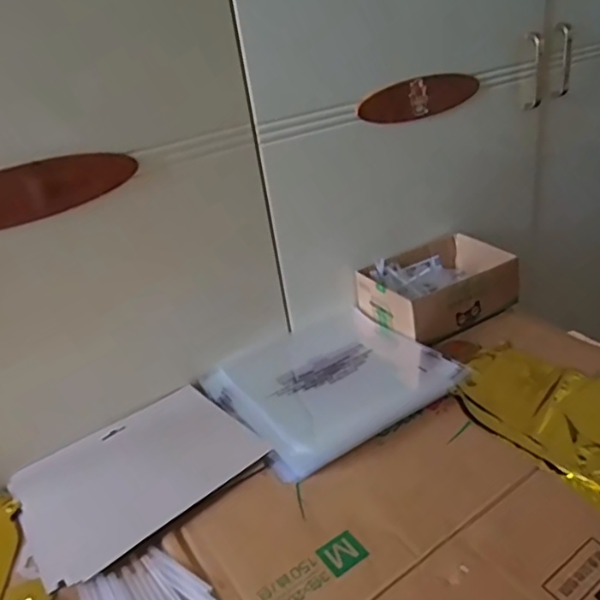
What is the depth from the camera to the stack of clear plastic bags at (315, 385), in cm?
68.0
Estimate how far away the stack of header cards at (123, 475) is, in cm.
57.9
